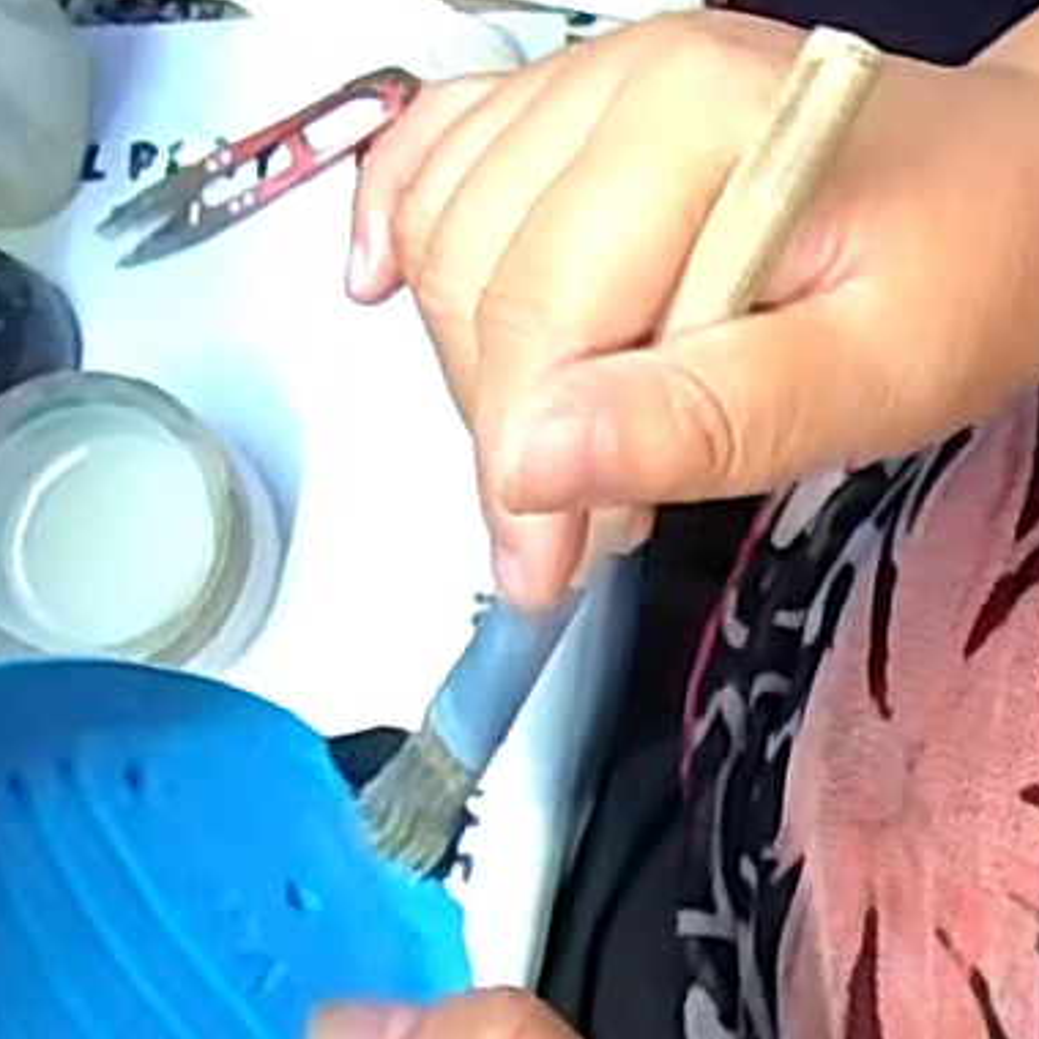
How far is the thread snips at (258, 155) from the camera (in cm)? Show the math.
Endpoints: (113, 239), (410, 73)
True size ≈ 10.5 cm
Size in pixels = sqrt((410 - 113)^2 + (239 - 73)^2) = 340 px
Focal length ≈ 1670 px
Depth = focal length * true size / size in pixels = 1670 * 10.5 / 340 = 51.6 cm
